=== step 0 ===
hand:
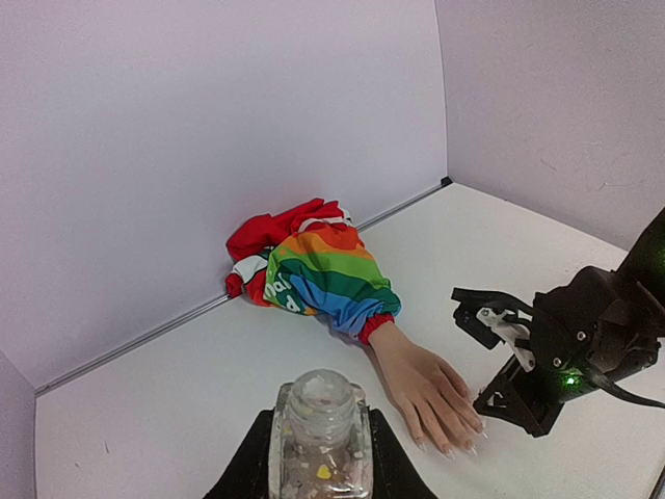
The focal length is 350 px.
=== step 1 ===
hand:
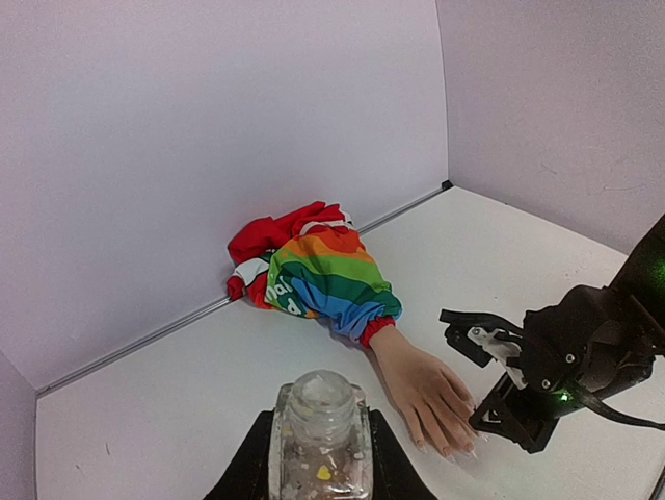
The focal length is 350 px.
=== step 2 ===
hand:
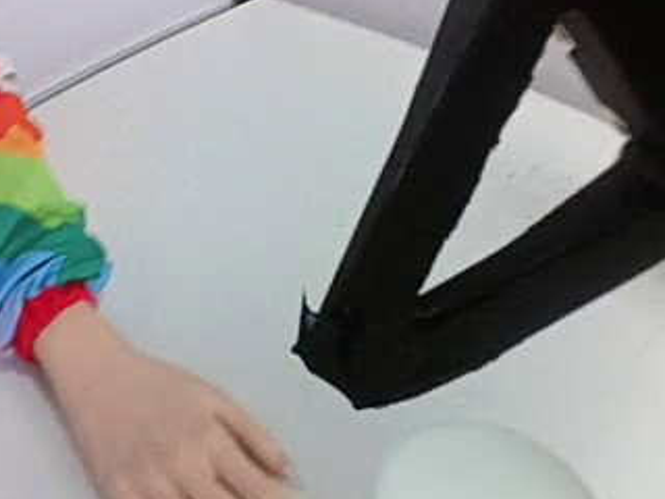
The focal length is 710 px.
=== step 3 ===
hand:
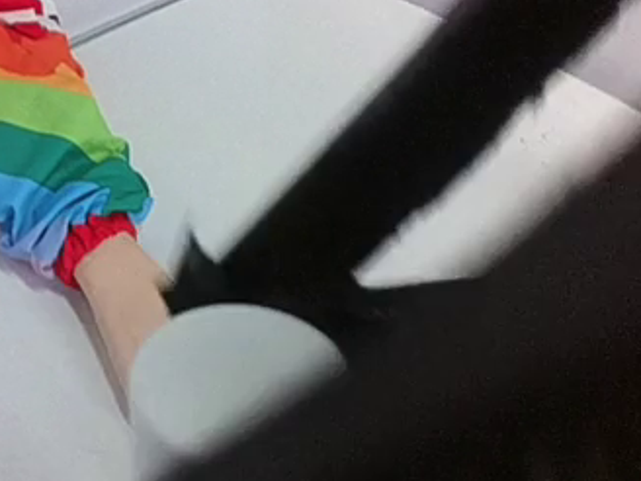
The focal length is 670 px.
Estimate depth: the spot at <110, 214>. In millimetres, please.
394

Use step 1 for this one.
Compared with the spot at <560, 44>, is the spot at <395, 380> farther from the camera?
Nope.

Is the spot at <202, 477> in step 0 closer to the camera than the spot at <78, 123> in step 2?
Yep.

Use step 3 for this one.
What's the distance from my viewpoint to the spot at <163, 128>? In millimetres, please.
538

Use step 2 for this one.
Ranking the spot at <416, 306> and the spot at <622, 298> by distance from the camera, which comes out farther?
spot at <622, 298>

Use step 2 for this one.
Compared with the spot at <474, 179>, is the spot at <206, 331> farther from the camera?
Yep.

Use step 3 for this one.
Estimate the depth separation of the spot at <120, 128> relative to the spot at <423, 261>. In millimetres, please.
73

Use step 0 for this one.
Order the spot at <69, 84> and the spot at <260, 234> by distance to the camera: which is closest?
spot at <69, 84>

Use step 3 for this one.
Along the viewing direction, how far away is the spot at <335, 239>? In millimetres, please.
71

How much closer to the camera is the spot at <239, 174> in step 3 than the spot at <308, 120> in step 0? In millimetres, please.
153

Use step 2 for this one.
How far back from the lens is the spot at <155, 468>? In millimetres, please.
329

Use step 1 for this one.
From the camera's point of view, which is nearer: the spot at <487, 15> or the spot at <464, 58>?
spot at <487, 15>

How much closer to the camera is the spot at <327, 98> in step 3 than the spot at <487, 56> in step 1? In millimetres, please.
91

